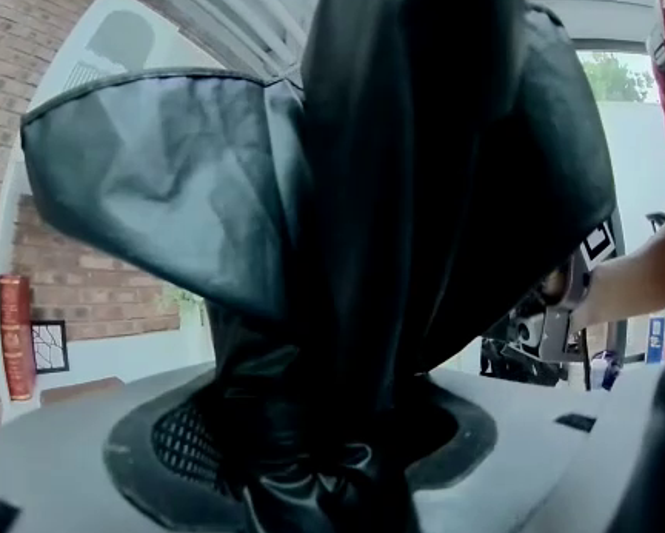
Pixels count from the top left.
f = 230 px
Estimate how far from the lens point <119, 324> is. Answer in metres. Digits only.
0.627
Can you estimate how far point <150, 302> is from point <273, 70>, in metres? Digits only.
1.755
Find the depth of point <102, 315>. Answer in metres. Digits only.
0.572
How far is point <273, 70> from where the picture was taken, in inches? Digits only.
53.2
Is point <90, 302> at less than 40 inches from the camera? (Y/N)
Y.
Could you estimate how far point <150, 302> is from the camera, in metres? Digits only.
0.746
